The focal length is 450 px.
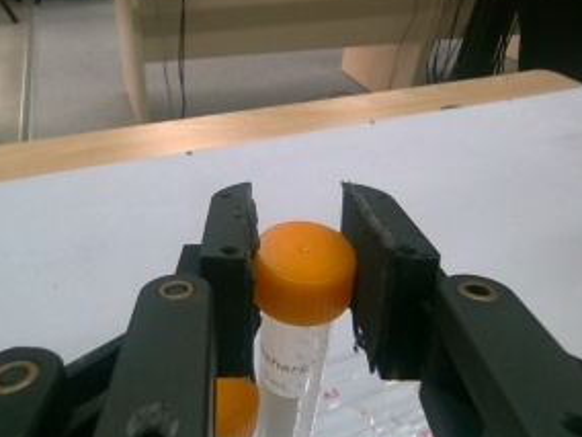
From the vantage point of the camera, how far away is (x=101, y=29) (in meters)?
2.749

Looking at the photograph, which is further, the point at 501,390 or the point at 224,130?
the point at 224,130

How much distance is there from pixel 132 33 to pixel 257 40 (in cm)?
42.7

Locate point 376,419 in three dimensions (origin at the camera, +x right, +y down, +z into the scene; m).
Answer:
(0.042, 0.100, 0.226)

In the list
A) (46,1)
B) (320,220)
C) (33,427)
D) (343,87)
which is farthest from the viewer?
(46,1)

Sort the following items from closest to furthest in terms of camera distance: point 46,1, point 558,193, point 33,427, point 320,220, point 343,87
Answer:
point 33,427
point 320,220
point 558,193
point 343,87
point 46,1

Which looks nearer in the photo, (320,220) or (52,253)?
(52,253)

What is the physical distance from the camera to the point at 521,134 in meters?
0.492

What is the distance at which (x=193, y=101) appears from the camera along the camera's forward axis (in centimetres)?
203.2

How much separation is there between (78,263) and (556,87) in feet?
2.203

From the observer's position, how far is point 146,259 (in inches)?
11.53

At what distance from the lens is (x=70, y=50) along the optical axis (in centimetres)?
244.5

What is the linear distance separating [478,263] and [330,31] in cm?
150.4

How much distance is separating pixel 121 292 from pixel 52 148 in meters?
0.232

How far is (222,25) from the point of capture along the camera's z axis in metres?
1.483

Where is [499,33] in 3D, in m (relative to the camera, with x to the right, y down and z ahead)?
(0.665, -0.594, 1.483)

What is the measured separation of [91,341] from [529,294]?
277 mm

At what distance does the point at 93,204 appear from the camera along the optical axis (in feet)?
1.090

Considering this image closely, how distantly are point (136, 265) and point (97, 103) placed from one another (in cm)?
191.7

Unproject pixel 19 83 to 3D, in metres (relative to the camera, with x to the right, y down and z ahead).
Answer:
(-1.330, -0.664, 2.056)

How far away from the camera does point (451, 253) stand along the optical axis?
331mm

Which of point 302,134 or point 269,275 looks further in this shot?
point 302,134

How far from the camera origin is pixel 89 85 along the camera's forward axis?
2095mm
